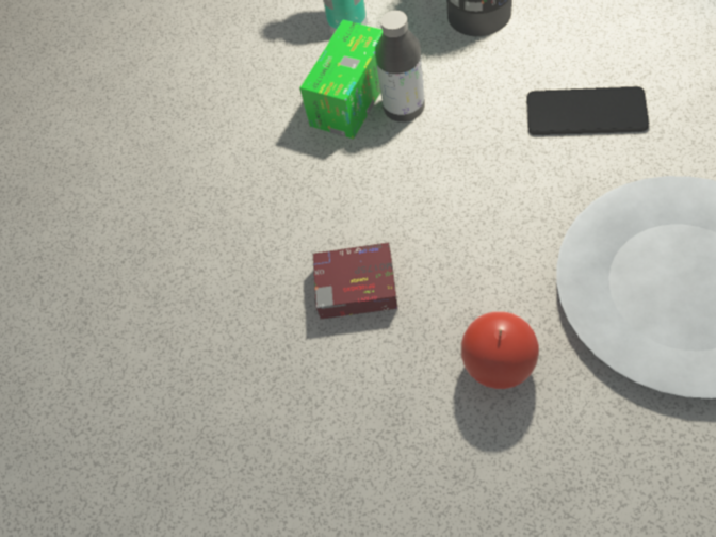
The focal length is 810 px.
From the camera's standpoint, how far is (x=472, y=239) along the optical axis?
943 mm

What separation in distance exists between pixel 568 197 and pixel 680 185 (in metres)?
0.12

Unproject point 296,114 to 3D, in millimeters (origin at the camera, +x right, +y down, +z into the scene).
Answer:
(-81, -204, 1075)

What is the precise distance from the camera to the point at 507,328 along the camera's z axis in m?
0.80

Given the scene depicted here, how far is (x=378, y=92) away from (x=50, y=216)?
456 mm

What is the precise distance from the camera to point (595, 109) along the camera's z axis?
3.295 ft

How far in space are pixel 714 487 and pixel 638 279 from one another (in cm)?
22.7

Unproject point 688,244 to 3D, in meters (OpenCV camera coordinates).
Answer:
(0.363, -0.026, 0.899)

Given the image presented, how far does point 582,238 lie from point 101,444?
0.57 meters

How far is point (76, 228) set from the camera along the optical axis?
3.371 feet

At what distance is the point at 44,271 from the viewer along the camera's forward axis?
3.282 feet

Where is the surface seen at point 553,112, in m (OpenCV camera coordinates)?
(0.242, -0.193, 1.010)

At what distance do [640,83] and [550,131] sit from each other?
13.9 centimetres

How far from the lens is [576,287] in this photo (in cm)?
88.0

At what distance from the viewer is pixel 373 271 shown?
905mm

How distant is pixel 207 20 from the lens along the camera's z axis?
1.19 metres

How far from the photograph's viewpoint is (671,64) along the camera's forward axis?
40.73 inches
